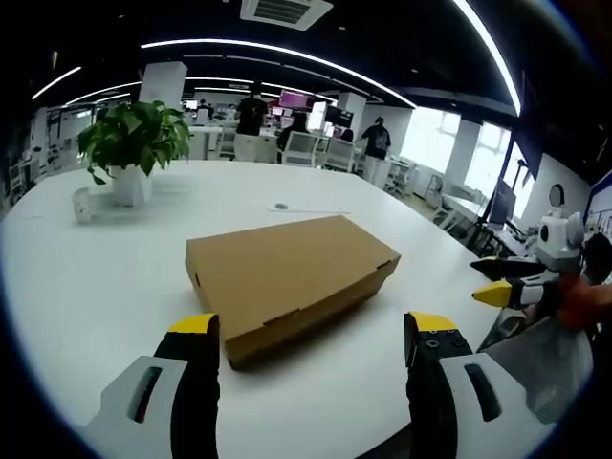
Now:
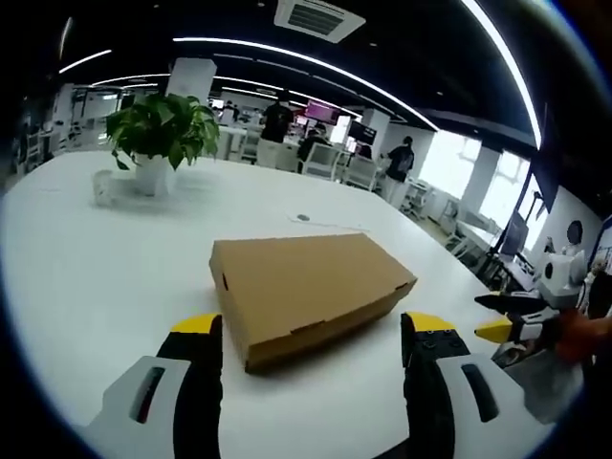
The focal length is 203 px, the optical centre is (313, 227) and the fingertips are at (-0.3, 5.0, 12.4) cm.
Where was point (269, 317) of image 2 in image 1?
[241, 310]
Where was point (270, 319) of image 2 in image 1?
[242, 312]
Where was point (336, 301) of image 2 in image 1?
[312, 287]
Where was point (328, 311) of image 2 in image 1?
[304, 298]
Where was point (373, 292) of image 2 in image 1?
[353, 274]
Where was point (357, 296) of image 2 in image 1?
[335, 280]
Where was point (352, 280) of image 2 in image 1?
[329, 264]
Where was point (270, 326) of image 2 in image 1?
[242, 319]
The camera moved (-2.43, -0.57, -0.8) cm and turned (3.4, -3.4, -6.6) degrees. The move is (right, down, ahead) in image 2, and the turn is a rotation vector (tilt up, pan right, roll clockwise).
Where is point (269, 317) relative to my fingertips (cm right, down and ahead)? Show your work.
In image 1: (241, 310)
Lens distortion: too large to triangulate
Depth by eye ≈ 17.6 cm
Right of the camera ≈ -4.2 cm
Down from the camera ≈ 8.5 cm
From the fingertips = (right, down, depth) - fingertips = (-4.2, 8.5, 17.6) - (-0.3, 5.0, 12.4) = (-3.9, 3.5, 5.2) cm
Would the fingertips close on that exact spot? no
